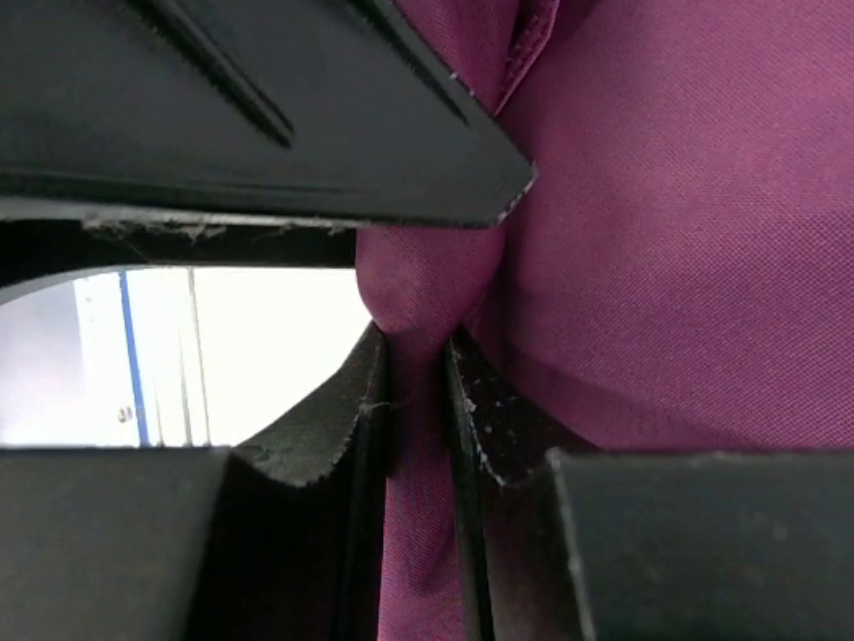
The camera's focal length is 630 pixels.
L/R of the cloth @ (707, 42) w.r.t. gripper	Right
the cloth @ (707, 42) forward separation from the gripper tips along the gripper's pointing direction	1.4 centimeters
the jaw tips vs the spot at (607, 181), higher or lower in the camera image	Lower
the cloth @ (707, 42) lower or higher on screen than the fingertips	Higher
